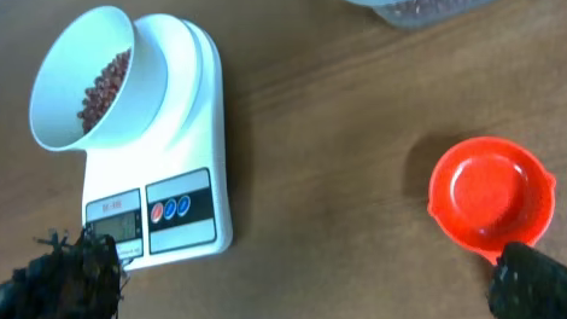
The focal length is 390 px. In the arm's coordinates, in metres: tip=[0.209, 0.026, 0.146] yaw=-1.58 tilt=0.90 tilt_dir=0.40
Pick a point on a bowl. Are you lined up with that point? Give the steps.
Bowl: pixel (101, 34)
Spot straight below the gripper: (434, 265)
Gap right in the picture ≈ -0.251 m
Gap up in the picture ≈ 0.187 m
Picture right, in the arm's axes = (cos(yaw), sin(yaw)) = (cos(-1.58), sin(-1.58)) = (-0.009, -1.000)
Picture up, in the arm's axes = (-sin(yaw), cos(yaw)) = (1.000, -0.009)
Move = gap right × picture right + gap up × picture up = -0.251 × (-0.009, -1.000) + 0.187 × (1.000, -0.009) = (0.189, 0.249) m
Goal = tip + move = (0.209, 0.026) + (0.189, 0.249) = (0.398, 0.275) m
Length of the move = √(0.189² + 0.249²) = 0.313 m
Lined up (within 0.02 m)? 0.313 ≥ 0.02, so no
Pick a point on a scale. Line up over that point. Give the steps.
Scale: pixel (155, 199)
Spot straight below the gripper: (434, 265)
Gap right in the picture ≈ -0.211 m
Gap up in the picture ≈ 0.048 m
Picture right, in the arm's axes = (cos(yaw), sin(yaw)) = (cos(-1.58), sin(-1.58)) = (-0.009, -1.000)
Picture up, in the arm's axes = (-sin(yaw), cos(yaw)) = (1.000, -0.009)
Move = gap right × picture right + gap up × picture up = -0.211 × (-0.009, -1.000) + 0.048 × (1.000, -0.009) = (0.050, 0.211) m
Goal = tip + move = (0.209, 0.026) + (0.050, 0.211) = (0.259, 0.237) m
Length of the move = √(0.050² + 0.211²) = 0.217 m
Lined up before the move (within 0.02 m)? 0.217 ≥ 0.02, so no
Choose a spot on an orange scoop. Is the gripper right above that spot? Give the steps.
Orange scoop: pixel (490, 207)
Spot straight below the gripper: (434, 265)
Gap right in the picture ≈ 0.035 m
Gap up in the picture ≈ 0.030 m
Picture right, in the arm's axes = (cos(yaw), sin(yaw)) = (cos(-1.58), sin(-1.58)) = (-0.009, -1.000)
Picture up, in the arm's axes = (-sin(yaw), cos(yaw)) = (1.000, -0.009)
Move = gap right × picture right + gap up × picture up = 0.035 × (-0.009, -1.000) + 0.030 × (1.000, -0.009) = (0.030, -0.035) m
Goal = tip + move = (0.209, 0.026) + (0.030, -0.035) = (0.239, -0.009) m
Length of the move = √(0.030² + (-0.035)²) = 0.046 m
Lined up (within 0.02 m)? 0.046 ≥ 0.02, so no
